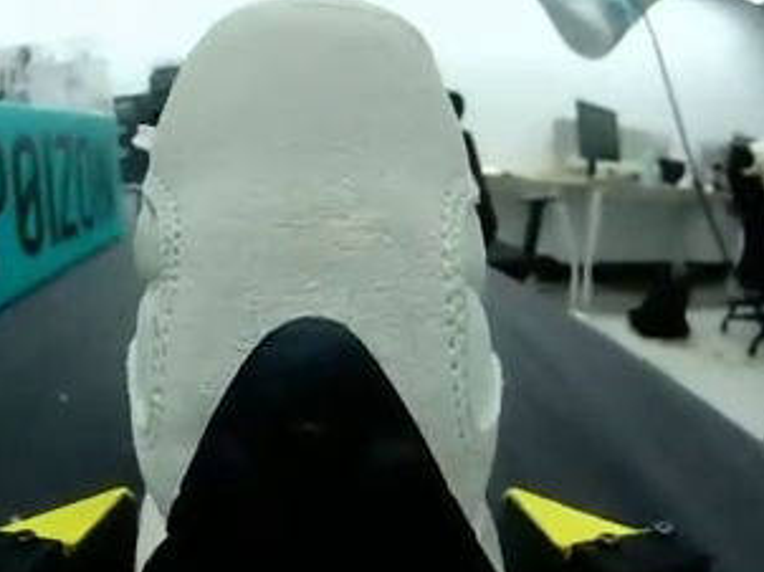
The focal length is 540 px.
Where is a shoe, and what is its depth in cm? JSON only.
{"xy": [309, 188], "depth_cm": 6.9}
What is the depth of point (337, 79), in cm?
7.1
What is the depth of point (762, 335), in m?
2.193
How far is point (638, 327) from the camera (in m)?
2.440
